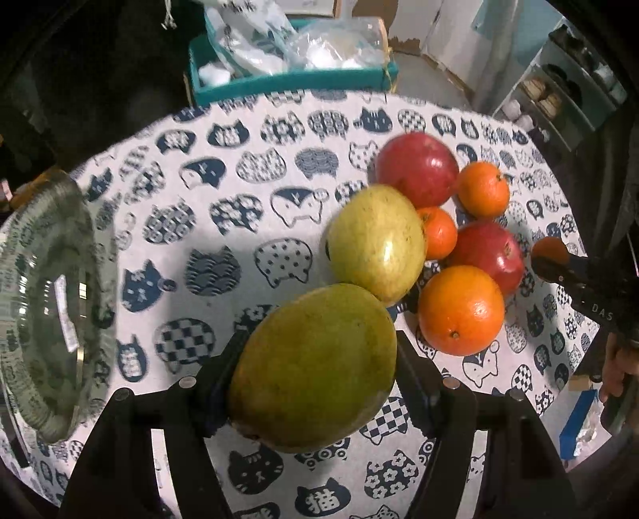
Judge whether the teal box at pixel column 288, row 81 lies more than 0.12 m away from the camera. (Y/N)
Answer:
Y
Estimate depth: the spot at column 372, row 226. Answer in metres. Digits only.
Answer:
0.128
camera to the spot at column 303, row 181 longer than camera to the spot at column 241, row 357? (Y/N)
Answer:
Y
